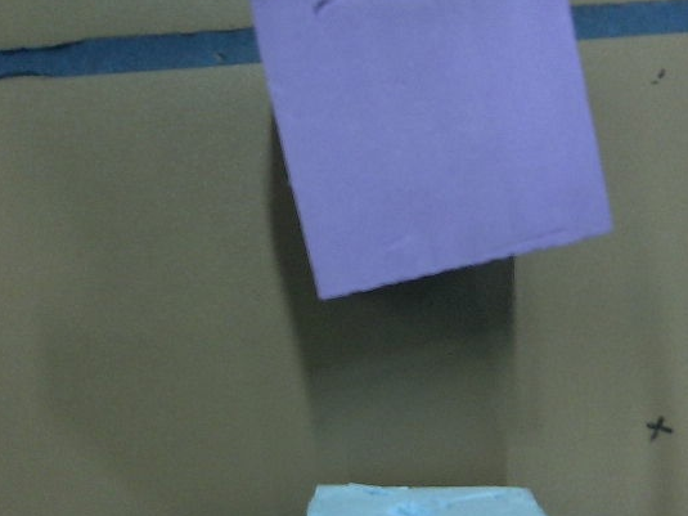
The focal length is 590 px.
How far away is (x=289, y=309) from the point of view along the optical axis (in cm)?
17.2

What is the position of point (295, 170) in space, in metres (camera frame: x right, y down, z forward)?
(-0.009, -0.016, 0.112)

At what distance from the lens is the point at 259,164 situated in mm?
170

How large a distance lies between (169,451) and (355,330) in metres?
0.064

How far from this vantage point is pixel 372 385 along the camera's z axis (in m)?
0.174

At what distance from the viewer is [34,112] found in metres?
0.168

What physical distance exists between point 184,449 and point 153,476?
12 mm

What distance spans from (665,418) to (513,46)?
0.129 metres

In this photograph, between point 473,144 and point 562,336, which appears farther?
point 562,336

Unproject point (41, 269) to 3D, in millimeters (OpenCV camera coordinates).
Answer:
(-85, 3, 169)

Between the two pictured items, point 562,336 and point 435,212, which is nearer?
point 435,212

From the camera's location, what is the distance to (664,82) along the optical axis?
175 mm

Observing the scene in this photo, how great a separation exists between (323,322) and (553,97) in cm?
9.0

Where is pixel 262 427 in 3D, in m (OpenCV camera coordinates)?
(-0.024, 0.050, 0.173)

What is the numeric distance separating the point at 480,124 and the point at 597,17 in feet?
0.295

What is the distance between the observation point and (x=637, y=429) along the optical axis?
178 millimetres

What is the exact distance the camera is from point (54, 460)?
0.171m

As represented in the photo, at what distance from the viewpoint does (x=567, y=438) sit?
17.7 centimetres

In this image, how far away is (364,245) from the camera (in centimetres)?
11.3

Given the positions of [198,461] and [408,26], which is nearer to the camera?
[408,26]

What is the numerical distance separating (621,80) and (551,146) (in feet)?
0.263
